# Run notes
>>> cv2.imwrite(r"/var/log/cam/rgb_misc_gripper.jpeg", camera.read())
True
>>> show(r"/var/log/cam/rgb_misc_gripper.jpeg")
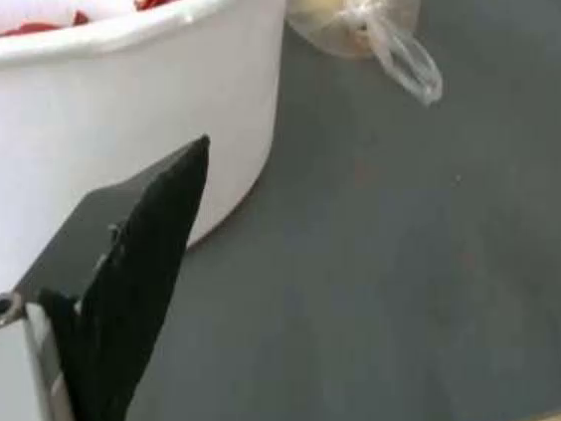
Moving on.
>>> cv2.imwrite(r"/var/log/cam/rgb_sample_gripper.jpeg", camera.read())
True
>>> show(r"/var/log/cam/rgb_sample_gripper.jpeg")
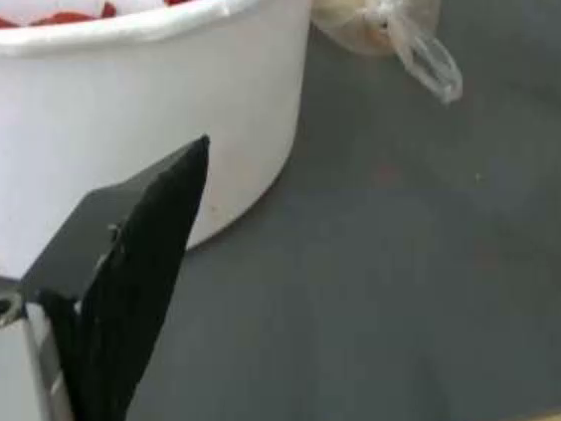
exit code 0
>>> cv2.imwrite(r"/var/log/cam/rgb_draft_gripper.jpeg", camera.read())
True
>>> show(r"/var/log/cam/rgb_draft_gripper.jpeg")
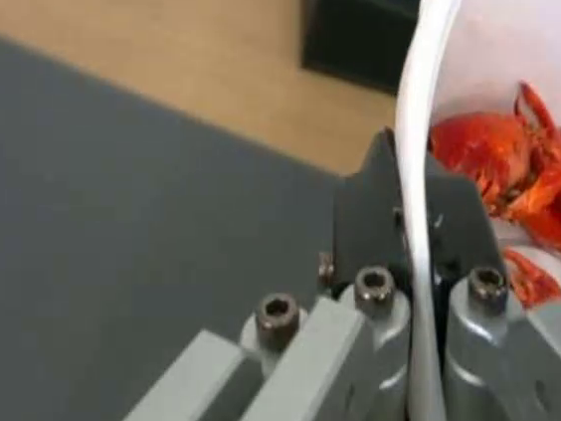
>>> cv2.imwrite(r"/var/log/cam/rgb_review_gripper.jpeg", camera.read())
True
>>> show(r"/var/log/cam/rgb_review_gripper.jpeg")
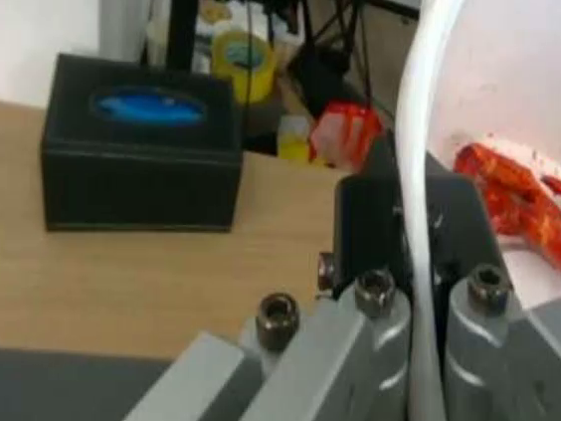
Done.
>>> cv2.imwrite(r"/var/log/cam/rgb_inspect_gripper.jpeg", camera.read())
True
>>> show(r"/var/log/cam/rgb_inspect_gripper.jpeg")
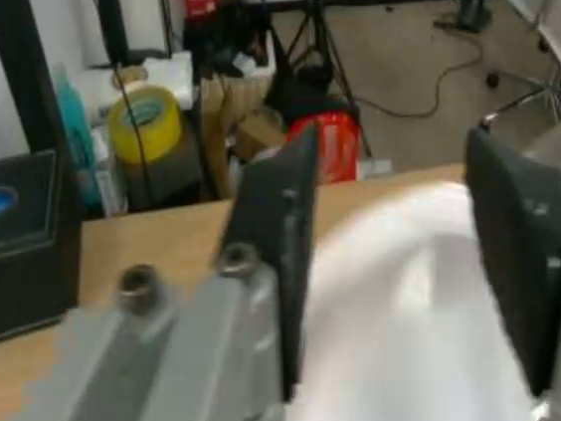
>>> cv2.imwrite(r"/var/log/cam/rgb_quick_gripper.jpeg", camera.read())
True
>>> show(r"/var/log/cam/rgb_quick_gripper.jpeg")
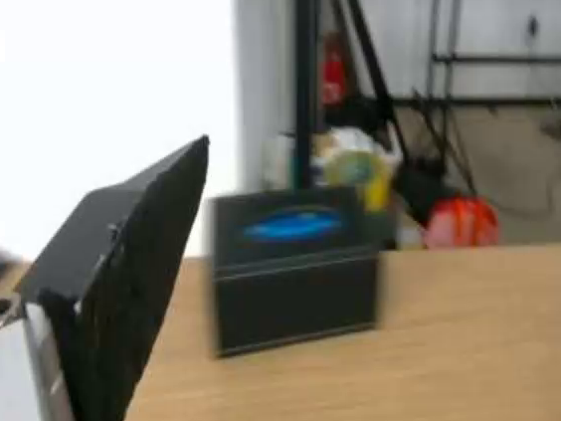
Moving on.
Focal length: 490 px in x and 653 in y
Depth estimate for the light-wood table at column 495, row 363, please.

About 22.1 inches.

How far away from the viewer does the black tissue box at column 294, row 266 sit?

About 22.0 inches.

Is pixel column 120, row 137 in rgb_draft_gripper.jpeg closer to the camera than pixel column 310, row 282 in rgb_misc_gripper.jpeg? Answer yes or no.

No.

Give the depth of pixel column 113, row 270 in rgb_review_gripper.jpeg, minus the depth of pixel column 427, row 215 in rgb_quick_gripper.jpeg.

-55.4 inches.

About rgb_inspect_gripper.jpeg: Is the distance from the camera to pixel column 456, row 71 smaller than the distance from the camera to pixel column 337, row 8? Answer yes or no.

Yes.

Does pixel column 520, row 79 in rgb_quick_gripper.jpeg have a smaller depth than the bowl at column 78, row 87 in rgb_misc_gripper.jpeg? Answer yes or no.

No.

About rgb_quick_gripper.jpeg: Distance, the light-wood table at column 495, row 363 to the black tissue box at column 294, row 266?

About 10.2 inches.

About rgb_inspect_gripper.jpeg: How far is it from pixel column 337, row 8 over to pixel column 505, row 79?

About 42.9 inches.

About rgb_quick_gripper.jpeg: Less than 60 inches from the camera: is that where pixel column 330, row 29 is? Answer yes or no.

No.

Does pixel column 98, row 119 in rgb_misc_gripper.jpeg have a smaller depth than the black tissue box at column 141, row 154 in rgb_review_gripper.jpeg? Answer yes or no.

Yes.

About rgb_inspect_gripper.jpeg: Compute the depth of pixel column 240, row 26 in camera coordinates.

About 88.9 inches.

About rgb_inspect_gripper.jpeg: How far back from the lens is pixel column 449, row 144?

About 82.0 inches.

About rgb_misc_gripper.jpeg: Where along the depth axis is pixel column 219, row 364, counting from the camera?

About 7.5 inches.

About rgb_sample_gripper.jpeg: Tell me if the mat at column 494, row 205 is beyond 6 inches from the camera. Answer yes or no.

Yes.

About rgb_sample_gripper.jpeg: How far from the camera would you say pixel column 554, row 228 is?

About 8.7 inches.

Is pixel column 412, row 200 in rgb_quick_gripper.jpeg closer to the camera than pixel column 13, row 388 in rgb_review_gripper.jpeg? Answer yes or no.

No.

